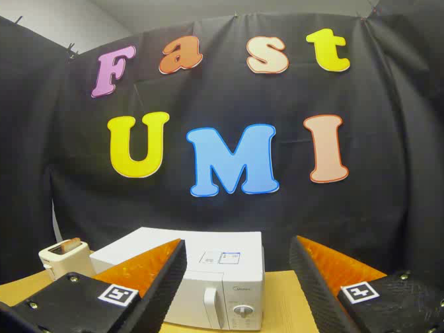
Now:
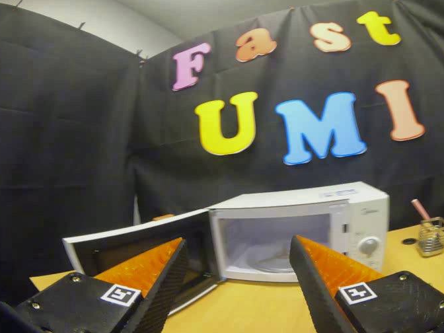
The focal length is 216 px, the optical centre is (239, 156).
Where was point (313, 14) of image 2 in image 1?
[257, 24]
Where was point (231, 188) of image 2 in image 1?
[139, 211]
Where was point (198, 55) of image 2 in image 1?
[121, 60]
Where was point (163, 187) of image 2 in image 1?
[76, 201]
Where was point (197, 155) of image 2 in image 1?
[108, 173]
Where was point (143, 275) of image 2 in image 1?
on the gripper
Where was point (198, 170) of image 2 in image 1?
[111, 185]
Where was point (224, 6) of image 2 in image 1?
out of view
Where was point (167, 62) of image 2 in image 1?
[92, 62]
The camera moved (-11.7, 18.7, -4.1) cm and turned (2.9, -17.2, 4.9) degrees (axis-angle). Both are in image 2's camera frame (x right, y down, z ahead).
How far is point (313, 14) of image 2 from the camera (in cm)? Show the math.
In image 1: (257, 24)
Lens distortion: too large to triangulate
Depth by eye ~ 87.8 cm
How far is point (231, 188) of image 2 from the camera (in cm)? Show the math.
In image 1: (139, 211)
Lens distortion: too large to triangulate
Depth by eye ~ 95.0 cm
